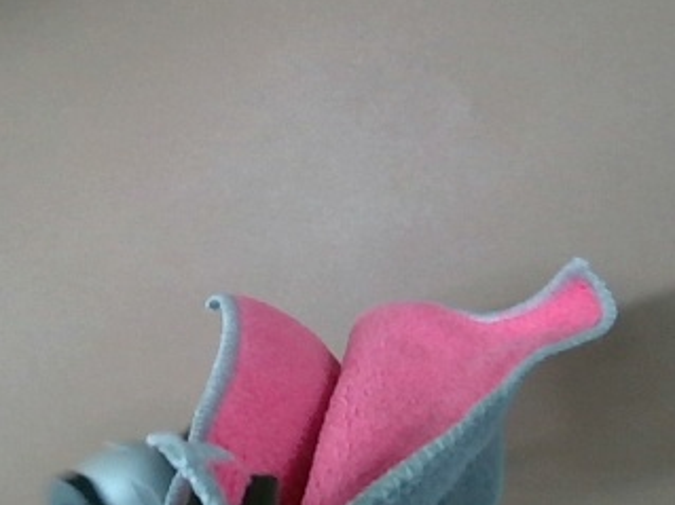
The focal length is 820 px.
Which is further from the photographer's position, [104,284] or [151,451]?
[104,284]

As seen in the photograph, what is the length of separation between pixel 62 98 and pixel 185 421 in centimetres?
23.5

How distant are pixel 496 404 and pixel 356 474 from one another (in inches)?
1.43

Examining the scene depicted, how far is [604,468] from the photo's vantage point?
470mm

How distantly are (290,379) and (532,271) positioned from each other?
0.294m

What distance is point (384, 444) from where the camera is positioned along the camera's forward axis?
7.46 inches

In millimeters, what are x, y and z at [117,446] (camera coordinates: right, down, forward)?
(-149, 132, 551)

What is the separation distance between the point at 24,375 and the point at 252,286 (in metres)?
0.186

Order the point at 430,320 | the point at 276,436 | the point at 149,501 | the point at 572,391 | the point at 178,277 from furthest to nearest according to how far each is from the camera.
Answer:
the point at 178,277 > the point at 572,391 > the point at 149,501 > the point at 430,320 > the point at 276,436

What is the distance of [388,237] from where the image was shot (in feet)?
1.627

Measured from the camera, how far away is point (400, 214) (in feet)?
1.619

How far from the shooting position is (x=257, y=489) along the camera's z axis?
15.3 cm

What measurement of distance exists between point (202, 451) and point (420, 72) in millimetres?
359

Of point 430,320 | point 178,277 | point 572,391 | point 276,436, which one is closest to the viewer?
point 276,436

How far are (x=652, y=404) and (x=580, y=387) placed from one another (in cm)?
3.8

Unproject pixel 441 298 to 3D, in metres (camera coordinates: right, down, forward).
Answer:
(0.060, 0.027, 0.488)

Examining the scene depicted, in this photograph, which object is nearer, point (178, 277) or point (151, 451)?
point (151, 451)

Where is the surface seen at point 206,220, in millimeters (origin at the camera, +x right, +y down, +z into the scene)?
(-85, -21, 527)

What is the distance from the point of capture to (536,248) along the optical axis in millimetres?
474

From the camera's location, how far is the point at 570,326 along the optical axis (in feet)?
0.779

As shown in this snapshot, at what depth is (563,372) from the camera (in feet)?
1.552

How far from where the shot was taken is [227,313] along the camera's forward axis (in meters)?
0.215

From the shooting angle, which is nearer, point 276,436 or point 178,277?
point 276,436
